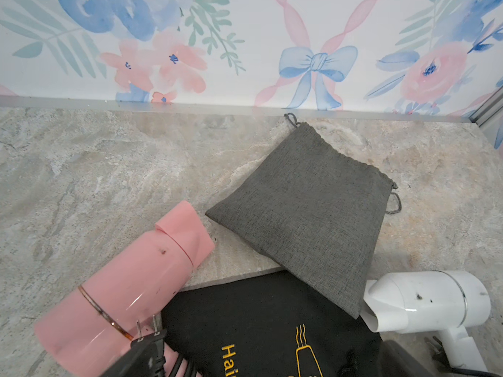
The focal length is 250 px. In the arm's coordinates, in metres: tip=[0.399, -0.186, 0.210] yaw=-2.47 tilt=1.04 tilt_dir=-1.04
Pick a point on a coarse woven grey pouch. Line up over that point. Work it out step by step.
Coarse woven grey pouch: pixel (304, 212)
Spot straight below the gripper: (226, 364)
Gap right in the picture ≈ 0.090 m
Gap up in the picture ≈ 0.168 m
Picture right, in the arm's axes = (cos(yaw), sin(yaw)) = (cos(-2.47), sin(-2.47)) = (-0.783, -0.622)
Picture up, in the arm's axes = (-sin(yaw), cos(yaw)) = (0.622, -0.783)
Move = gap right × picture right + gap up × picture up = 0.090 × (-0.783, -0.622) + 0.168 × (0.622, -0.783) = (0.034, -0.188) m
Goal = tip + move = (0.399, -0.186) + (0.034, -0.188) = (0.433, -0.374) m
Distance to move = √(0.034² + (-0.188)²) = 0.191 m
Lined up before moving (within 0.02 m)? 0.191 ≥ 0.02, so no
